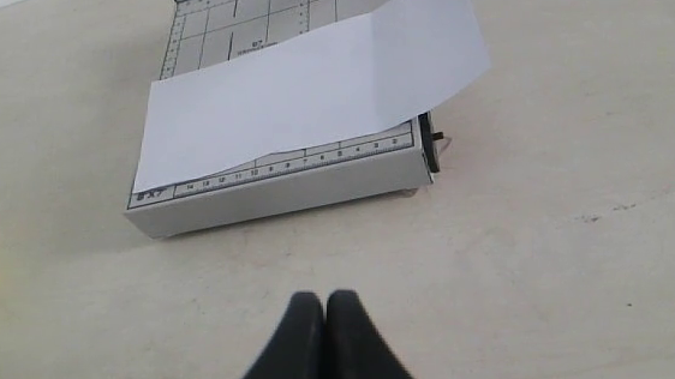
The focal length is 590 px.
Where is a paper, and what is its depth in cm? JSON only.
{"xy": [356, 77], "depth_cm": 35.0}
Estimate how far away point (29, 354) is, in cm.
35.6
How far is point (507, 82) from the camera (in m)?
0.359
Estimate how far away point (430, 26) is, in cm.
33.9
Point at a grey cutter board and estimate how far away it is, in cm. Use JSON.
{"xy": [243, 17], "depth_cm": 42.9}
